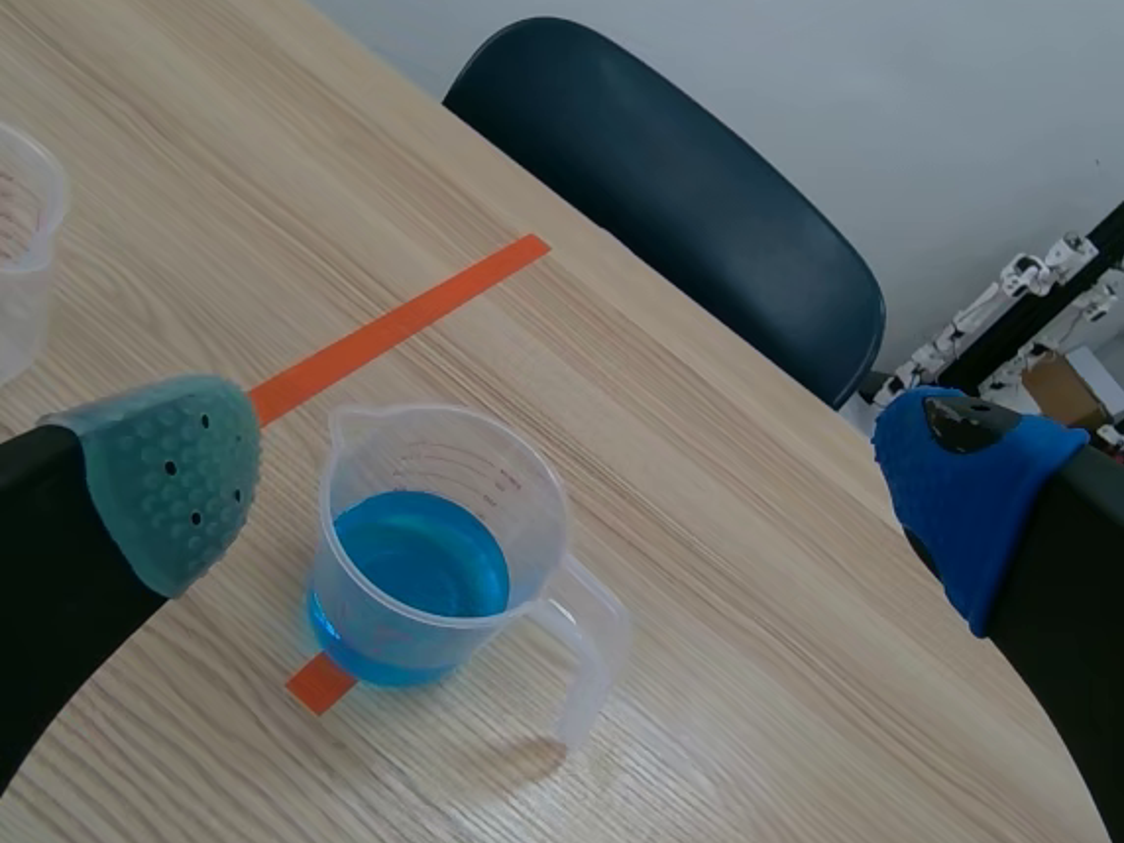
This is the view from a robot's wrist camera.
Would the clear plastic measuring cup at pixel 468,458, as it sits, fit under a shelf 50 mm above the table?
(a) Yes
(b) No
(b)
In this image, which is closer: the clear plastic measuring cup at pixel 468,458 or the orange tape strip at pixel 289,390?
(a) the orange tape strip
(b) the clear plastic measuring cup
(b)
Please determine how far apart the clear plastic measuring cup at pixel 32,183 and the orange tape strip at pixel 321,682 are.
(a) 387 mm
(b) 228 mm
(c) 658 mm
(b)
